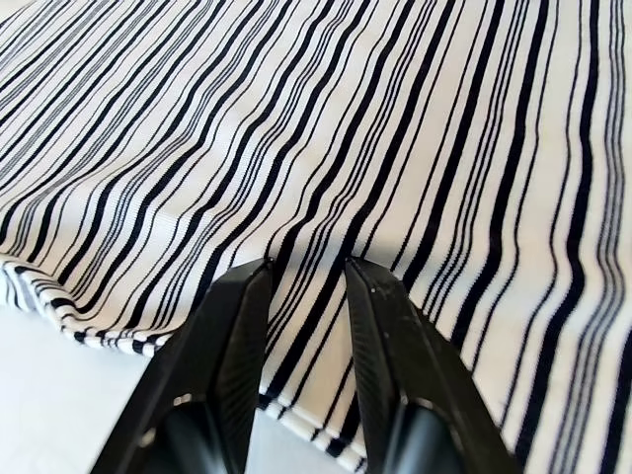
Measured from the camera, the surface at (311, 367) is 9.0 centimetres away.
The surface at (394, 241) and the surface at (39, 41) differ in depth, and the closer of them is the surface at (394, 241).
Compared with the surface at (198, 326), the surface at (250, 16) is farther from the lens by 9.7 centimetres.
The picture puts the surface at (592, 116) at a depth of 11.0 centimetres.
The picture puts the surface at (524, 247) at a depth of 9.2 centimetres.
